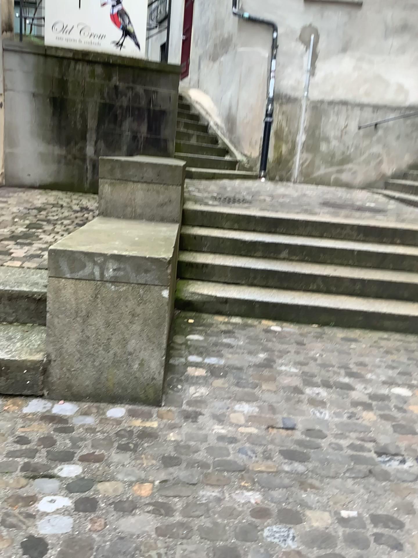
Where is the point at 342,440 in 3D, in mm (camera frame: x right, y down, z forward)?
(535, 670, 1854)

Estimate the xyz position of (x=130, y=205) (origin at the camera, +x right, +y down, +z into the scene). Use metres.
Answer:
(-0.46, -0.40, 2.76)

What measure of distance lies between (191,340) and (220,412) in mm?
747

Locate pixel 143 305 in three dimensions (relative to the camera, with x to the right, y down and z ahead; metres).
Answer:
(-0.27, 0.13, 1.91)

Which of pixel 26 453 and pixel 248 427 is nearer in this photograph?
pixel 26 453

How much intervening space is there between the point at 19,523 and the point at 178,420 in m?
0.71

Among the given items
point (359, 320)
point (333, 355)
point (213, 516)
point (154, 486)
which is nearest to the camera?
point (213, 516)

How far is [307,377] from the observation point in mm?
2361

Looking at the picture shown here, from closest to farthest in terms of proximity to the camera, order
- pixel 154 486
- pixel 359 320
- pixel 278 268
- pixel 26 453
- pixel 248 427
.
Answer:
1. pixel 154 486
2. pixel 26 453
3. pixel 248 427
4. pixel 359 320
5. pixel 278 268

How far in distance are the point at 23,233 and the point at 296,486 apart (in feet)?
8.19

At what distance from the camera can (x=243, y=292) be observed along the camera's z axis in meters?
3.30

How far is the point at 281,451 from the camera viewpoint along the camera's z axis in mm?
1752

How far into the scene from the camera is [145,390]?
2.00 m

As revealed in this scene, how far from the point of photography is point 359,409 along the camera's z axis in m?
2.09

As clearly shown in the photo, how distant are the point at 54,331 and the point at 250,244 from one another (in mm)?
2069

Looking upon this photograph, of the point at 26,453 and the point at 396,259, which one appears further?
the point at 396,259

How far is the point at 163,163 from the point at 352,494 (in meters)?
2.01

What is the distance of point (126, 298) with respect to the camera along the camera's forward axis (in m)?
1.90

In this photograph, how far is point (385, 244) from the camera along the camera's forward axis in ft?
12.5

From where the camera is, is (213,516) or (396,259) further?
(396,259)

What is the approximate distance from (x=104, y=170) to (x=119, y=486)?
6.12 feet

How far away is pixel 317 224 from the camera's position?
154 inches

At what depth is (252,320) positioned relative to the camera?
3.07 m
